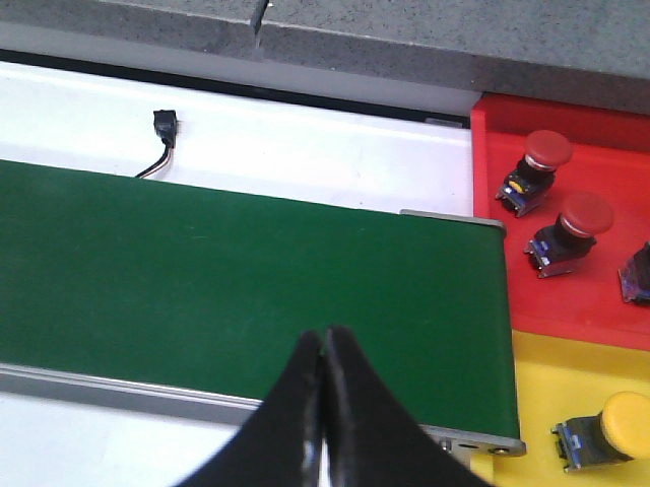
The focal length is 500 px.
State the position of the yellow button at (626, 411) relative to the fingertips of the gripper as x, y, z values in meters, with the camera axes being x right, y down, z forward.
[0.172, 0.071, 0.173]
